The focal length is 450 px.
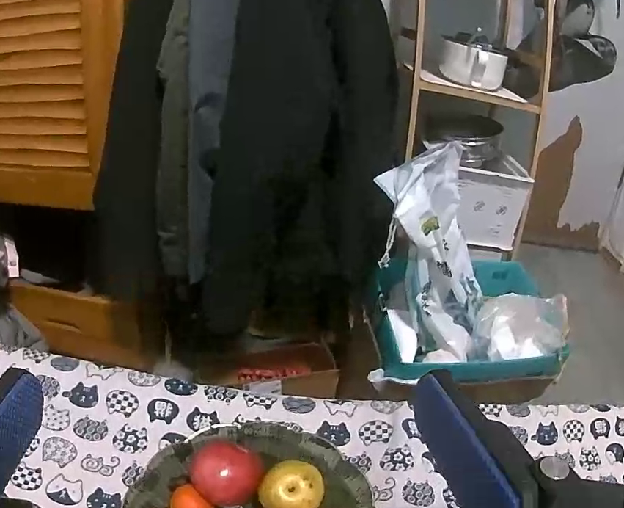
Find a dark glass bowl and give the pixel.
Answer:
[364,495]

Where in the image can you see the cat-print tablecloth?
(603, 438)

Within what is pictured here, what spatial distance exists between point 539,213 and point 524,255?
0.210 m

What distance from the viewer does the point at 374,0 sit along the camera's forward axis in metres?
0.853

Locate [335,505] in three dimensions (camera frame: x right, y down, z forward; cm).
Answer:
(3.4, 25.4, 40.9)

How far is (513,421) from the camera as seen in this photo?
0.530 meters

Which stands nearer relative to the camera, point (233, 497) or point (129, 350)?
point (233, 497)

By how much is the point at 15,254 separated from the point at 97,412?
23.77 inches

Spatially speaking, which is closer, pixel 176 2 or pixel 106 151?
pixel 176 2

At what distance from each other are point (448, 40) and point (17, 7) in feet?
2.713

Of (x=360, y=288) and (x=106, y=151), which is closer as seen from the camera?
(x=106, y=151)

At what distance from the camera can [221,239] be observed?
643 mm

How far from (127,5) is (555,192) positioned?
5.874 ft

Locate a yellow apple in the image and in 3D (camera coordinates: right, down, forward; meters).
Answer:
[291,487], at (-0.011, 0.215, 0.377)

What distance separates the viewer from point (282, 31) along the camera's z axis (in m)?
0.565

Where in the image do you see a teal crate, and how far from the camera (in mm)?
[471,333], 743 mm

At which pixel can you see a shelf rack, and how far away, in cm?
[482, 93], 81.6 cm

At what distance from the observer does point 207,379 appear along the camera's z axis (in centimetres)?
91.9

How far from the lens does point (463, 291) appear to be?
28.53 inches

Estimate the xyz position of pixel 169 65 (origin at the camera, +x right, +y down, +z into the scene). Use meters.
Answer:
(-0.193, -0.266, 0.571)

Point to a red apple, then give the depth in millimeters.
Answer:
(226, 473), 388 millimeters

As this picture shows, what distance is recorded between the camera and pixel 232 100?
0.580 meters

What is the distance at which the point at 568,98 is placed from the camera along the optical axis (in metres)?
1.538
